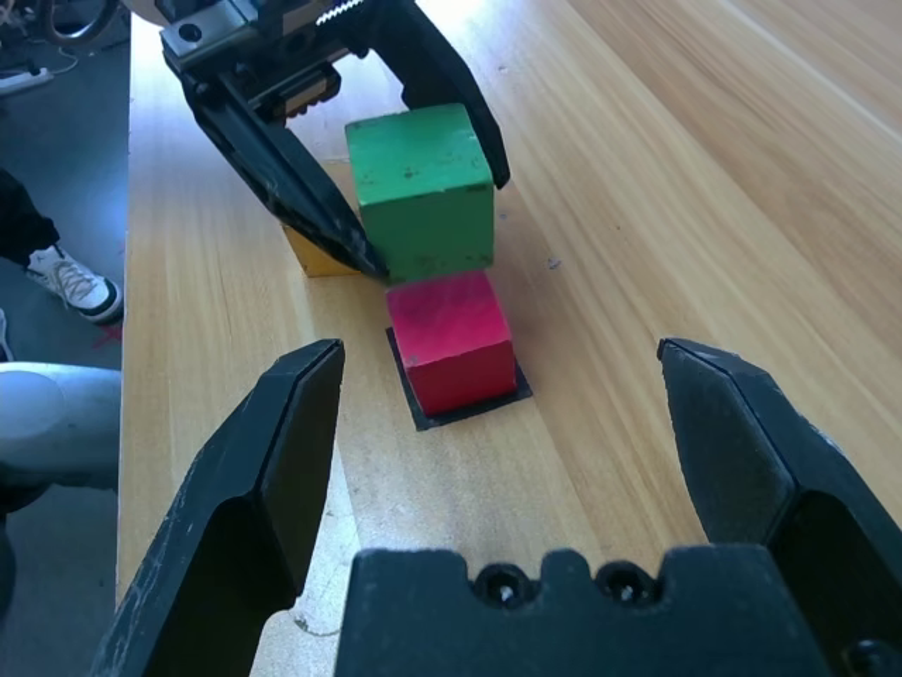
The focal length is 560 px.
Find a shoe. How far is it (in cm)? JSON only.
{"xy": [82, 289], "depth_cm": 133.4}
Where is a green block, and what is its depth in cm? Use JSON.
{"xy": [420, 169], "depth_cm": 17.2}
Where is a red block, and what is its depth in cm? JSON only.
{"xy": [453, 334], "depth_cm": 20.6}
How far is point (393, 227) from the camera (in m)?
0.174
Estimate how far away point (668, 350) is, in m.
0.119
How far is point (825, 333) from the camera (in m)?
0.228
